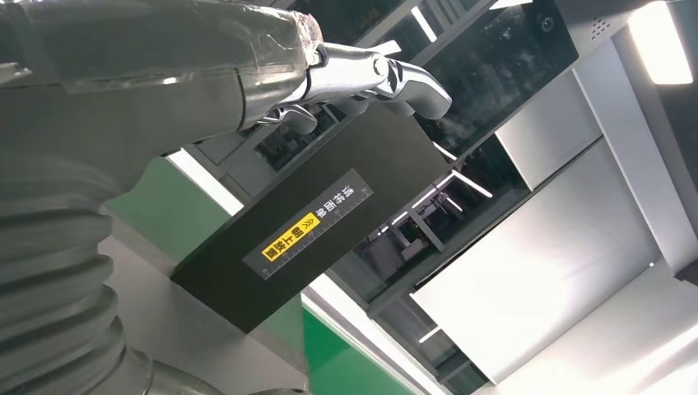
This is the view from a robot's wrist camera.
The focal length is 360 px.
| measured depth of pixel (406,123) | 453 millimetres |
